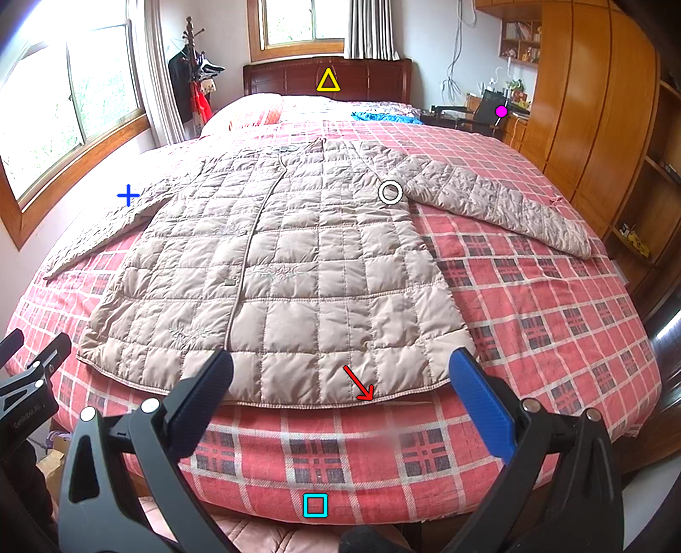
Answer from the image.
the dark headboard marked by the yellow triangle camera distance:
84.4 inches
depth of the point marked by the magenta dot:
61.6 inches
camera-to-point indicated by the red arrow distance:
9.3 inches
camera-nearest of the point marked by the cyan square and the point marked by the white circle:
the point marked by the cyan square
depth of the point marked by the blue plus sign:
22.3 inches
